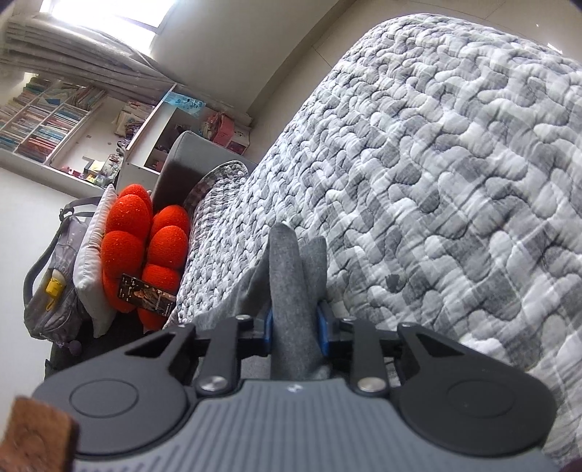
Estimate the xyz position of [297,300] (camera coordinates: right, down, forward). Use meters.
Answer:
(0.002, 0.026, 0.116)

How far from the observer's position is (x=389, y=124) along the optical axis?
186 millimetres

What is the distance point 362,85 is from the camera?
228 millimetres

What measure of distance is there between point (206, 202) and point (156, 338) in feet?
2.10

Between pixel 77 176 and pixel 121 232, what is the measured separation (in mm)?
993

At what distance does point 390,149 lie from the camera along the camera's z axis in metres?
0.18

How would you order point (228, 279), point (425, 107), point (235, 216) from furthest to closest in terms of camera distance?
point (235, 216)
point (228, 279)
point (425, 107)

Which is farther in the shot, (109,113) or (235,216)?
(109,113)

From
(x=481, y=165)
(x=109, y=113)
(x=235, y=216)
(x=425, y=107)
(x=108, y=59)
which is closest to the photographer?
(x=481, y=165)

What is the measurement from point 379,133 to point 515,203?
0.404ft

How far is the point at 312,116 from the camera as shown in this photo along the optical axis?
290mm

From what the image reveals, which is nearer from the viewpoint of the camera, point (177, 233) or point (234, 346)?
point (234, 346)

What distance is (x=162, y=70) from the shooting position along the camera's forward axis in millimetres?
1613

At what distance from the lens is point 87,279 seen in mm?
528

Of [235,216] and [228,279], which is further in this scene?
[235,216]

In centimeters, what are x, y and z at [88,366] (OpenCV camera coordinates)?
(-5.5, 3.4, 5.1)

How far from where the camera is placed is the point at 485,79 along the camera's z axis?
4.66 inches

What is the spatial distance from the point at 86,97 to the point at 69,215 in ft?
4.85

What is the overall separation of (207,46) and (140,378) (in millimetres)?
2180

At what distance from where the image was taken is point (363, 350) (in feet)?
0.23

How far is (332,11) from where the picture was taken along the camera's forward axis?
140.2cm

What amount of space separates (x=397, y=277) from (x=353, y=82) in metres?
0.21

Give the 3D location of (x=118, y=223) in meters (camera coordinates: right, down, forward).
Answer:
(-0.434, -0.043, 0.572)
